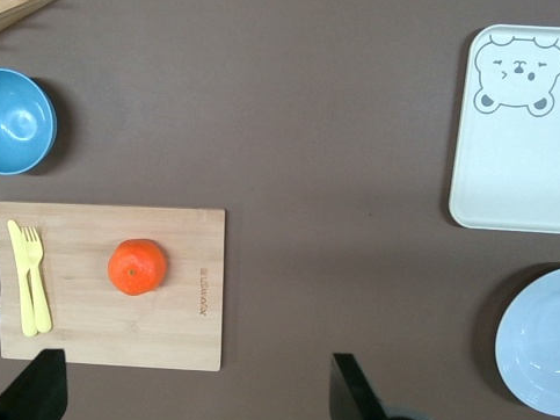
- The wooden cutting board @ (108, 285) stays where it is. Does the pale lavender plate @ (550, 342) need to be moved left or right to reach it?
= left
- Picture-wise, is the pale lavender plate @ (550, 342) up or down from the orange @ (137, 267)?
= down
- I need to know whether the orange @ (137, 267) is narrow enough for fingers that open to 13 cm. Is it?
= yes
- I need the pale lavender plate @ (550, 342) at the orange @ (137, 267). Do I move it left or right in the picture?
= left
